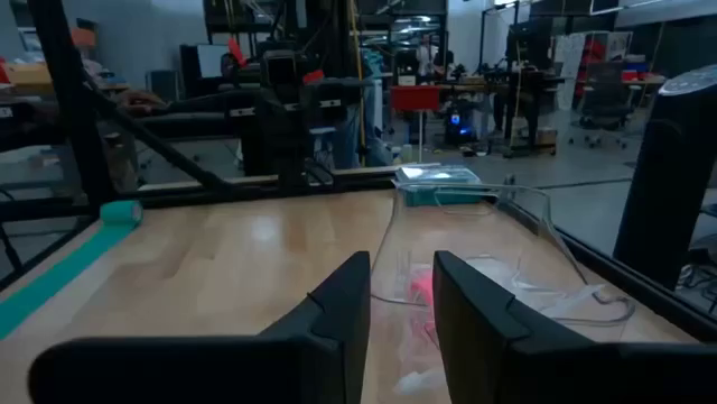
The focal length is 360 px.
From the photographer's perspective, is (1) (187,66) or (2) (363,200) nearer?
(2) (363,200)

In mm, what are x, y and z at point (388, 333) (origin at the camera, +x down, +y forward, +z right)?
(125, 351, 26)

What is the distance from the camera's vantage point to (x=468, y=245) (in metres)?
0.523

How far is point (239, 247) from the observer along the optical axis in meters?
0.526

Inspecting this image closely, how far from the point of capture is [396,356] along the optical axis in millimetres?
324

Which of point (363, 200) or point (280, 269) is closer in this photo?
point (280, 269)

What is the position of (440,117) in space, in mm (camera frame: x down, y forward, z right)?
(-1227, 5146, 1130)

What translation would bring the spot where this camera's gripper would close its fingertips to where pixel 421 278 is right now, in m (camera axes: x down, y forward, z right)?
(0.072, 0.330, 0.063)

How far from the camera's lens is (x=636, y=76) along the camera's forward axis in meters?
4.996

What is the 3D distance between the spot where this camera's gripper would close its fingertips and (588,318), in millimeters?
355

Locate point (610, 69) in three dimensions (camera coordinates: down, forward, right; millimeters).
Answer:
(-1798, 4796, 3319)

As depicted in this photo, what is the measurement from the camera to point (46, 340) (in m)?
0.350

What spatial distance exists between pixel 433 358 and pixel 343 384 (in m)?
0.288

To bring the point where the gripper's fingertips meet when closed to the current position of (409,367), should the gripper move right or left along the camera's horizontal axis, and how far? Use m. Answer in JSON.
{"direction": "right", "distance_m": 0.031}

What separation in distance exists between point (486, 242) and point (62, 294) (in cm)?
54.5

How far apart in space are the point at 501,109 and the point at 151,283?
16.482ft

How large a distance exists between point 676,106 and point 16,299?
1.185 m

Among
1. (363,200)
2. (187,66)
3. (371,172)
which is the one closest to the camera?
(363,200)

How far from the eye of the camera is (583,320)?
364 mm

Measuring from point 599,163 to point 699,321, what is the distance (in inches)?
175.53

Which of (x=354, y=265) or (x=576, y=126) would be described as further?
(x=576, y=126)

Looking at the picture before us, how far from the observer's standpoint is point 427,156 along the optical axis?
4537mm

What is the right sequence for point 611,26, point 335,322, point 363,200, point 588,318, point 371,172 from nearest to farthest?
point 335,322 < point 588,318 < point 363,200 < point 371,172 < point 611,26

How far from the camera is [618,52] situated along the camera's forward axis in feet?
16.184

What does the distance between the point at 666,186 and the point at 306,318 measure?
105.7 centimetres

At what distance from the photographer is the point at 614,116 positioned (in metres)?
4.973

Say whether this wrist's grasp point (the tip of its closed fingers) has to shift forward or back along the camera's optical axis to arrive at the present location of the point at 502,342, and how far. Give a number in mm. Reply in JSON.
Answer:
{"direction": "back", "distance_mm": 50}
